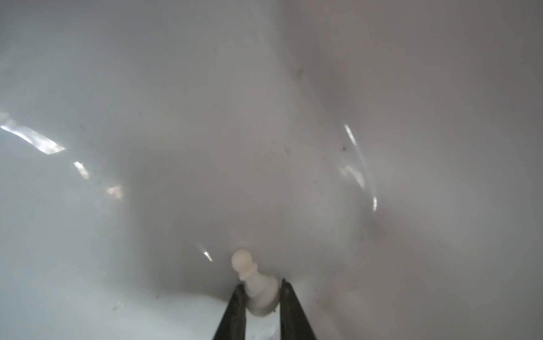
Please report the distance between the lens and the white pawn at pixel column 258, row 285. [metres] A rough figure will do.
Approx. 0.09 m.

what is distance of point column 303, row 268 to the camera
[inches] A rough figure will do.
Approx. 4 in.

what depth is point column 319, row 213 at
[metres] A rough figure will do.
Approx. 0.09 m.

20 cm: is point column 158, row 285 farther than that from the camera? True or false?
False.

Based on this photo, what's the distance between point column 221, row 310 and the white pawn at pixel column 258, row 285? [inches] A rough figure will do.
Approx. 1 in.

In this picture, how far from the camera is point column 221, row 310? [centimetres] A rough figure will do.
Approx. 9 cm.

